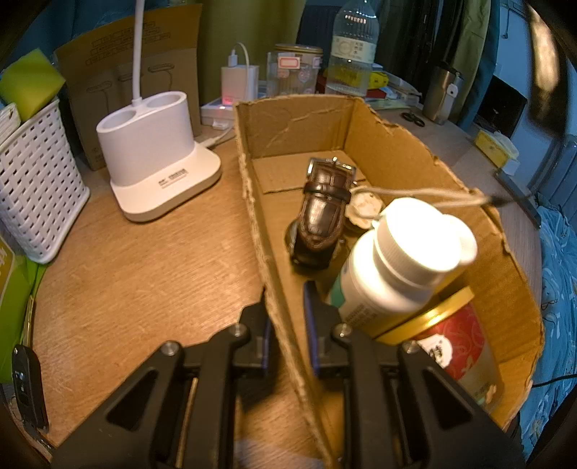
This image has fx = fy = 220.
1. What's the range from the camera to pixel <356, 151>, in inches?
8.3 inches
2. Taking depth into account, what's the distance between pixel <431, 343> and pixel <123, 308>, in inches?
6.6 inches
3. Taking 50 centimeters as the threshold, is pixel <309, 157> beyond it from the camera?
no
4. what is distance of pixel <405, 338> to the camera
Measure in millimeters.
73 millimeters
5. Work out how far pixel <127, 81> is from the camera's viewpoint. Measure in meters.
0.146 meters
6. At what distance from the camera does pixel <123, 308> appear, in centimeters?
10.8 centimeters
